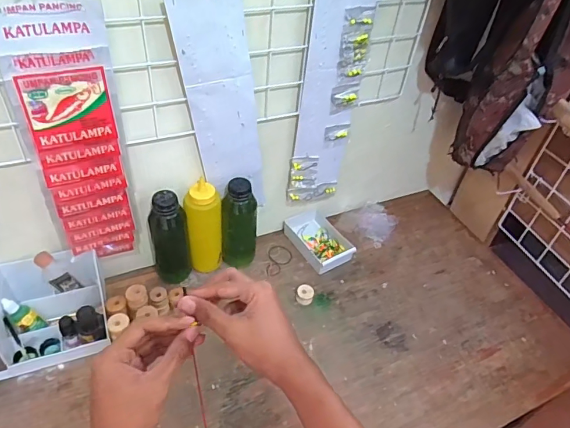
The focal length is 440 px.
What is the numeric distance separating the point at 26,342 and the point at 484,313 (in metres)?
0.783

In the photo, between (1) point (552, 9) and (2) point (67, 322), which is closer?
(1) point (552, 9)

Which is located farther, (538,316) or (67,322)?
(538,316)

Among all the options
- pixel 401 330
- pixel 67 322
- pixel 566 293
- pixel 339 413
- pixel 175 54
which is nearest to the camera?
pixel 339 413

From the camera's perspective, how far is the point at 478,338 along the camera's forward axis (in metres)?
0.783

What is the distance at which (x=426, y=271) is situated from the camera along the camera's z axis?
2.878ft

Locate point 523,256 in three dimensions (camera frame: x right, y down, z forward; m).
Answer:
(0.507, 0.091, 0.927)

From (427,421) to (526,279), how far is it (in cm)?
43.4

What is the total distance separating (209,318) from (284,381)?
0.088 m

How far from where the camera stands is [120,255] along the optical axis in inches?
30.39

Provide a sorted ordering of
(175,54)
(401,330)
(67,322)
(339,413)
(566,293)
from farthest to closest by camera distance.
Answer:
(566,293) → (401,330) → (67,322) → (175,54) → (339,413)

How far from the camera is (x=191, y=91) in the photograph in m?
0.610

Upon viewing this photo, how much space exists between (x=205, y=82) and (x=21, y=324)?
0.463 m

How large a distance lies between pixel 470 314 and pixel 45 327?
0.730 meters

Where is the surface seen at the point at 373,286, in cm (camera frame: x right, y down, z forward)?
(17.1, 13.9, 84.4)

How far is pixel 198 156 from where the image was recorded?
0.705m

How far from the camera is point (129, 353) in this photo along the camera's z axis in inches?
15.04

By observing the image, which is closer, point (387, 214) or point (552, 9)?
point (552, 9)

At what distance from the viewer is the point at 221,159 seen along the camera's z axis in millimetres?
722

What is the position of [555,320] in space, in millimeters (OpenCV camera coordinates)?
(501, 196, 808)

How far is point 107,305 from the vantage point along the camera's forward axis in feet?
2.340

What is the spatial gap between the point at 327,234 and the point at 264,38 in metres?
0.434

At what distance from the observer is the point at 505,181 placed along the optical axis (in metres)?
0.904
